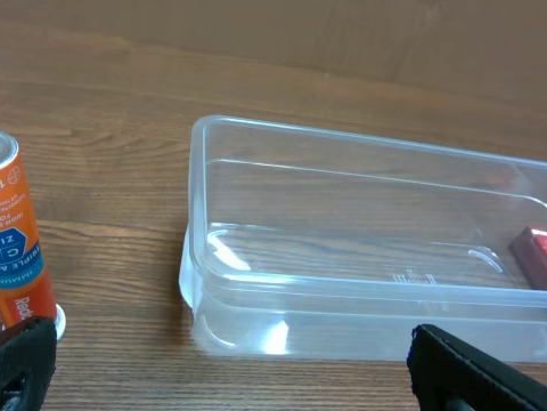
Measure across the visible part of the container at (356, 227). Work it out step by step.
True size ≈ 15.0 cm
Edge pixels: (385, 359), (393, 140)
Size in the image = √((393 - 385)² + (359 - 140)²) = 219 px
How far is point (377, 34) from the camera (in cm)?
57.0
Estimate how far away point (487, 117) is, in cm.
60.7
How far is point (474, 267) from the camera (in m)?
0.339
